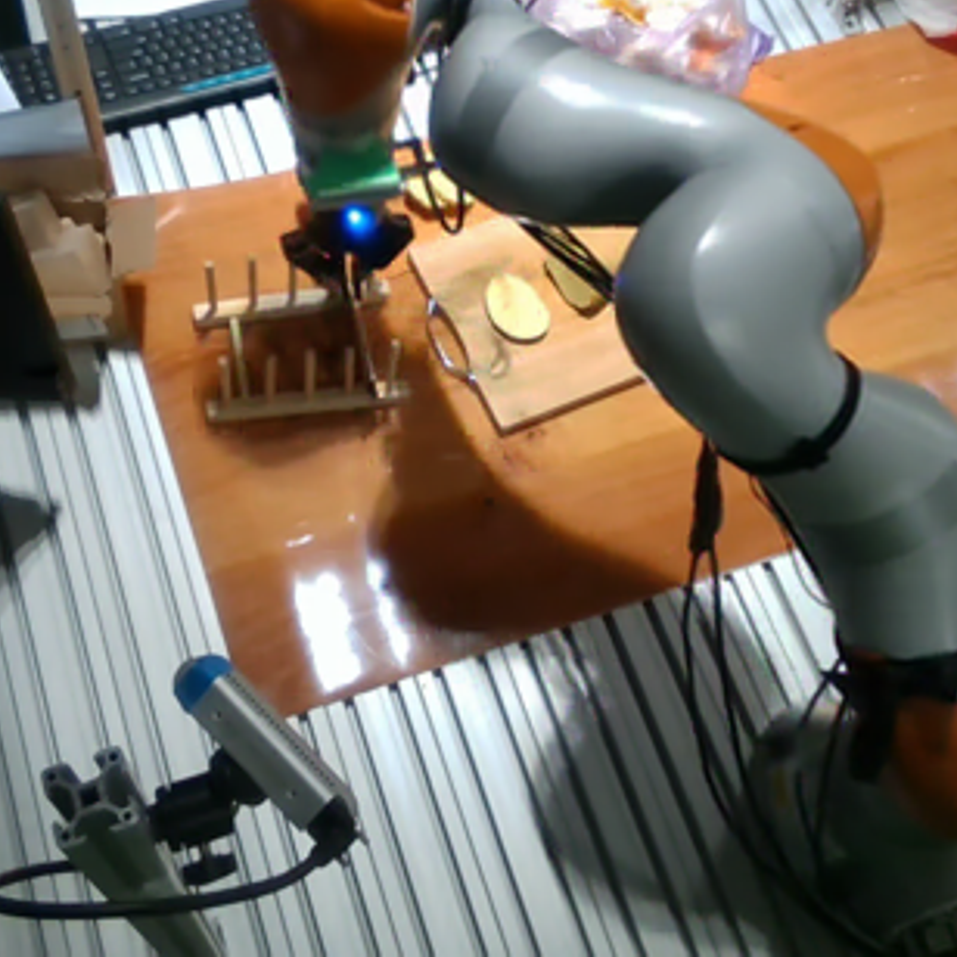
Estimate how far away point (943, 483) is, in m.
0.932
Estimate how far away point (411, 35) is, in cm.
109.2
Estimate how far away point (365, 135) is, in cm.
116.6
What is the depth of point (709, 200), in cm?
90.5
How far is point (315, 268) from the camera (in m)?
1.350
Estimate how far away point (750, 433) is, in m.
0.912
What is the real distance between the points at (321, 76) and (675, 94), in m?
0.286
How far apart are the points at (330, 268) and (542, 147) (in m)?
0.437
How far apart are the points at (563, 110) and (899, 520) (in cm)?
35.5
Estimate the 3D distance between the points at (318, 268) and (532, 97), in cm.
44.7
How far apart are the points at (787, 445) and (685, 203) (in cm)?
17.1
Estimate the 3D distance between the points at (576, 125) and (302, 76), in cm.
25.5
